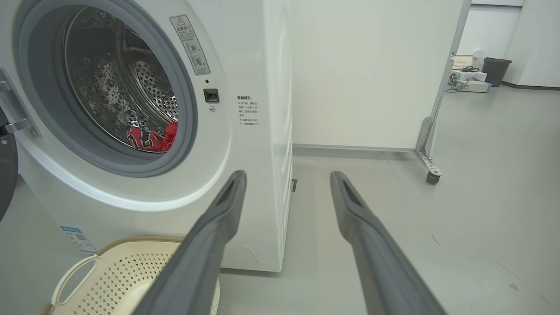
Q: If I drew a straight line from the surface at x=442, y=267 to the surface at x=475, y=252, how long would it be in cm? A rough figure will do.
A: 13
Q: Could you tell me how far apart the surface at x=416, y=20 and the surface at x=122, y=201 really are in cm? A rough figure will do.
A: 105
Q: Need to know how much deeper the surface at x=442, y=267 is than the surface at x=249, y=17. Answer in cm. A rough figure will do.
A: 31
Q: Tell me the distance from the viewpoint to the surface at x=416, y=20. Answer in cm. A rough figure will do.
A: 73
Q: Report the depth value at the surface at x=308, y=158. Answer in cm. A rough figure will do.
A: 111
